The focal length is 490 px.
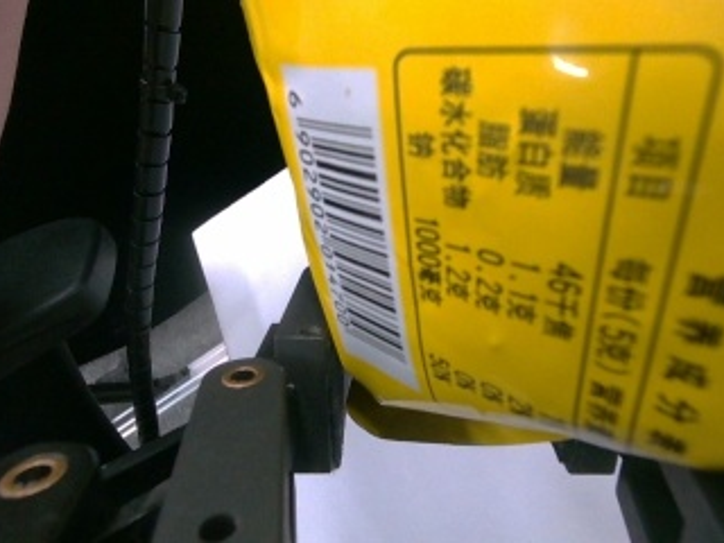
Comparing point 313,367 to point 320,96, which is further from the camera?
point 313,367

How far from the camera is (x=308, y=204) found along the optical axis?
6.8cm

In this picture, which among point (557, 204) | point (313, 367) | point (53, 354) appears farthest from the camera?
point (53, 354)

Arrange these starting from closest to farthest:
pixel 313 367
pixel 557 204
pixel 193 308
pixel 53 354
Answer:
pixel 557 204
pixel 313 367
pixel 53 354
pixel 193 308

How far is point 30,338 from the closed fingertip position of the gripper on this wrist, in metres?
0.168

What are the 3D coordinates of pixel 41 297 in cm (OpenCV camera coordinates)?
(-12.5, 1.0, 20.1)

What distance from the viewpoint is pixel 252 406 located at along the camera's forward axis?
0.070m

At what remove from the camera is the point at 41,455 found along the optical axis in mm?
66

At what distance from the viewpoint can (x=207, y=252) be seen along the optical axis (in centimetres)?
35.3

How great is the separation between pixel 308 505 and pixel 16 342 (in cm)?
12.9

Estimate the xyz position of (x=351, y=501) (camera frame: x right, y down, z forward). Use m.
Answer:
(-0.004, 0.090, 0.193)

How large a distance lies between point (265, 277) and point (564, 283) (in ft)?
0.875

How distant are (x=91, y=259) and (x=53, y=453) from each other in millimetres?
170

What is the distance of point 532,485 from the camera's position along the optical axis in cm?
16.7

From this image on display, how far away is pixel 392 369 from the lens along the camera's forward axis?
0.074 m

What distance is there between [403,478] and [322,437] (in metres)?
0.120

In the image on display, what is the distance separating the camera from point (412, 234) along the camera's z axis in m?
0.060

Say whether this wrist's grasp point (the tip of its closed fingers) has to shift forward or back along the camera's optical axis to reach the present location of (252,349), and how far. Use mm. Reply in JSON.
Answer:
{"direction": "forward", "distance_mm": 160}

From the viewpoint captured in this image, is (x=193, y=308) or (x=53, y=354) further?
(x=193, y=308)

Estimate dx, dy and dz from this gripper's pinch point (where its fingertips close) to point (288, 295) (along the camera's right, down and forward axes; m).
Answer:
(-0.058, 0.007, 0.175)

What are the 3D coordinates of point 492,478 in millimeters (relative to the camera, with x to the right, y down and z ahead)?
(47, 75, 174)

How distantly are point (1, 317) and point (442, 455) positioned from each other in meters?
0.178

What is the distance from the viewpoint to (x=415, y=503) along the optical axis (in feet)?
0.595

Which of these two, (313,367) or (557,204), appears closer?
(557,204)

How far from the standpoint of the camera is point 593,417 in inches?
2.27

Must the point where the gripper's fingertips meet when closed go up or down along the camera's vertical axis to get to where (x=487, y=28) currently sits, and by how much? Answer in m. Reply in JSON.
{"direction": "up", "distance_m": 0.029}
